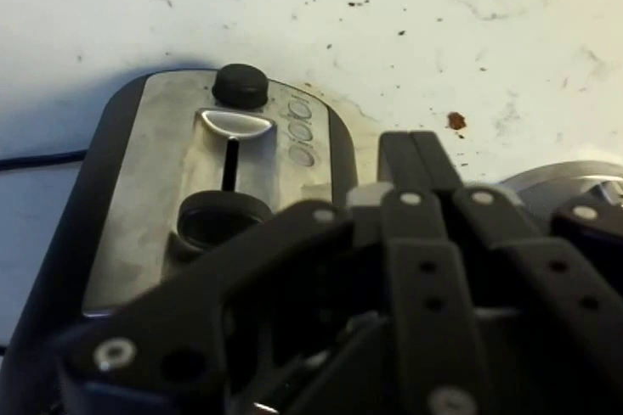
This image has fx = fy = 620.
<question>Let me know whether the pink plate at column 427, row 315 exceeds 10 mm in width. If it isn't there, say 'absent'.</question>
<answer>absent</answer>
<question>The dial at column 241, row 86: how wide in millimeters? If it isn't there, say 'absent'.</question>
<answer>27 mm</answer>
